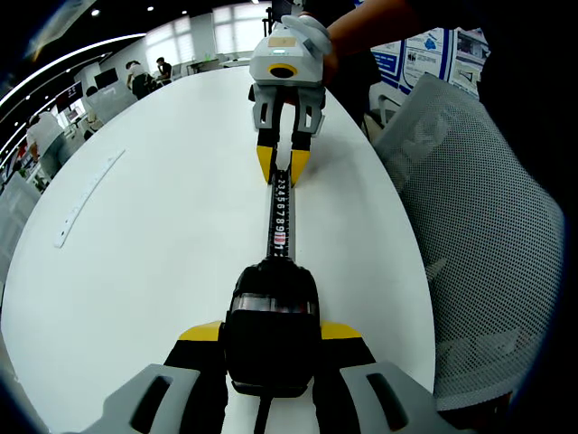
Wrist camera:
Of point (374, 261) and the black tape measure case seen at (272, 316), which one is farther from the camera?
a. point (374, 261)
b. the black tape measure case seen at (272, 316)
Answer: a. point (374, 261)
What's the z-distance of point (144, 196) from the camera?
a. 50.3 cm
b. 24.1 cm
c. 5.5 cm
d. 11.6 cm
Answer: b. 24.1 cm
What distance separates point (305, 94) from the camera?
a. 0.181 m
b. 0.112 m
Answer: a. 0.181 m
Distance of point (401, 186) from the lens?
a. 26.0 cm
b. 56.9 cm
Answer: a. 26.0 cm
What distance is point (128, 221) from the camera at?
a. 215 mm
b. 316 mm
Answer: a. 215 mm
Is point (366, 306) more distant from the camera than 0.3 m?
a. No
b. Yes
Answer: a. No
